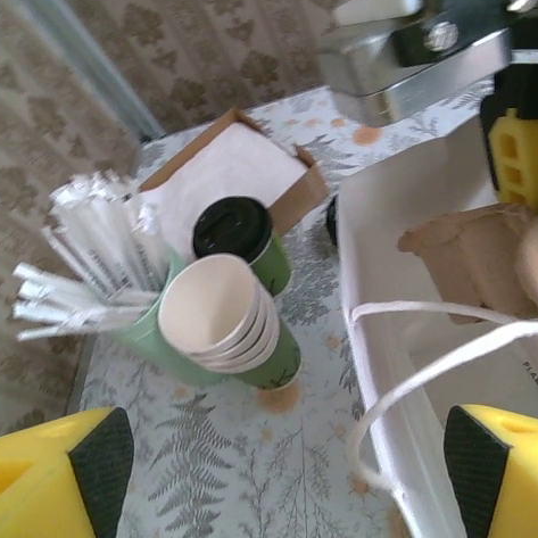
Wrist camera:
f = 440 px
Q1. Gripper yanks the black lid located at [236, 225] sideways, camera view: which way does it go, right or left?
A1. right

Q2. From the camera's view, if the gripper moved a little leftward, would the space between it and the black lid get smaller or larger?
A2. smaller

